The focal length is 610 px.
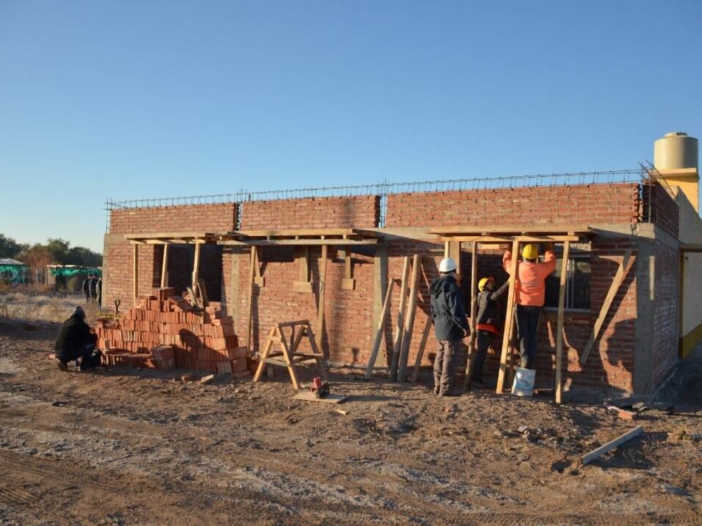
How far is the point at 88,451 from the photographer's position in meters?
5.83

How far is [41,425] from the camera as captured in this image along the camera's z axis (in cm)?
677

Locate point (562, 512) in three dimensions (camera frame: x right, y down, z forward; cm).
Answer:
(162, 192, 467)

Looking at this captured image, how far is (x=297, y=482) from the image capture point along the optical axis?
5100 millimetres

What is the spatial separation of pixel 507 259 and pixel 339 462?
4.36 meters

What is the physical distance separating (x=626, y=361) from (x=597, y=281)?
114 cm

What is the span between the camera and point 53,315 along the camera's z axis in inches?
721

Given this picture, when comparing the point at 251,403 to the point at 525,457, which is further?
the point at 251,403

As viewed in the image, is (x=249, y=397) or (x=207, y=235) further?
(x=207, y=235)

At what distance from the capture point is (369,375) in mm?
9632

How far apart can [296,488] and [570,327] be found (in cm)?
517

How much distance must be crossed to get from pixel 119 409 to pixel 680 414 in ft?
23.3

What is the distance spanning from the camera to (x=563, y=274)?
26.8 ft

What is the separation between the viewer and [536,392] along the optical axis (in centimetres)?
853

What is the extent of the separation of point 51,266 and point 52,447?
3357 centimetres

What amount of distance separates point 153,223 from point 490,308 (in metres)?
7.84

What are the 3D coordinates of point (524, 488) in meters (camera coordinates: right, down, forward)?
(1.48, 1.93, 5.19)

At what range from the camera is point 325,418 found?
7.25m

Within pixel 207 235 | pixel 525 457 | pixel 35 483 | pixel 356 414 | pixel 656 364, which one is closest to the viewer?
pixel 35 483

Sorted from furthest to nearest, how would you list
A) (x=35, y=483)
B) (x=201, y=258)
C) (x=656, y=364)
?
(x=201, y=258), (x=656, y=364), (x=35, y=483)

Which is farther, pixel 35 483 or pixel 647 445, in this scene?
pixel 647 445

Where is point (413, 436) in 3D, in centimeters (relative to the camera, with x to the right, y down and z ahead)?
(69, 190, 665)

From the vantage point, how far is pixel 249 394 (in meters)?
8.65
